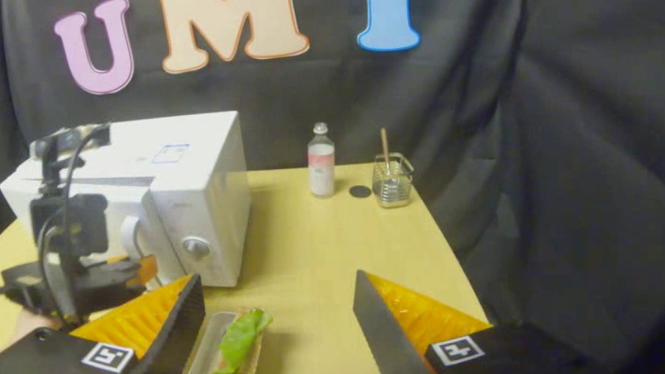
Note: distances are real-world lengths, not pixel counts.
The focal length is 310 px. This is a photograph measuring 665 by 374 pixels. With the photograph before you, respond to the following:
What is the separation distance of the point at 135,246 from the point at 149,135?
276 millimetres

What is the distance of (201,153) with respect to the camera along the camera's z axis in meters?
0.40

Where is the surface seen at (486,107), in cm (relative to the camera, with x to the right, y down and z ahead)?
(45.8, -24.0, 75.4)

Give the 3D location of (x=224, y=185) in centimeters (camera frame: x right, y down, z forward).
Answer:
(-16.1, -0.1, 43.0)

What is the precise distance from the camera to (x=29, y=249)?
44.7cm

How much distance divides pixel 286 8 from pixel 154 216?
0.56 meters

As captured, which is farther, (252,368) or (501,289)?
(501,289)

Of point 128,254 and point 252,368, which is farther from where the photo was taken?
point 128,254

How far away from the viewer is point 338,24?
1.940 ft

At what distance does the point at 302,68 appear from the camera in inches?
25.65

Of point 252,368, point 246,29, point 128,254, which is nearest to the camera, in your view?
point 252,368

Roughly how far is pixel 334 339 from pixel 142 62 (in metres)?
0.81

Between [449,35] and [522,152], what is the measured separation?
425mm

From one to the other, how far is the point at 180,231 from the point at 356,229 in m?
0.36

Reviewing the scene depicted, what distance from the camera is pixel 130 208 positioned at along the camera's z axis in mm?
307

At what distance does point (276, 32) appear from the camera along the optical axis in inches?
23.08

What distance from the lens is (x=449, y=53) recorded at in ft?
2.12

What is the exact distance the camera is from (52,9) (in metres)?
0.41

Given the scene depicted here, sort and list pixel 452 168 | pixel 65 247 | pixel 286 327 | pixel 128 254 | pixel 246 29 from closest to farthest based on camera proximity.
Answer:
pixel 65 247 < pixel 128 254 < pixel 286 327 < pixel 246 29 < pixel 452 168

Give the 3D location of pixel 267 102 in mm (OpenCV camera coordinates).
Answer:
(-157, -235, 695)

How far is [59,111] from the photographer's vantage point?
2.009 feet

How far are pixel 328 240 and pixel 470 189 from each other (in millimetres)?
567

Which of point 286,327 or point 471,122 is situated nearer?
point 286,327
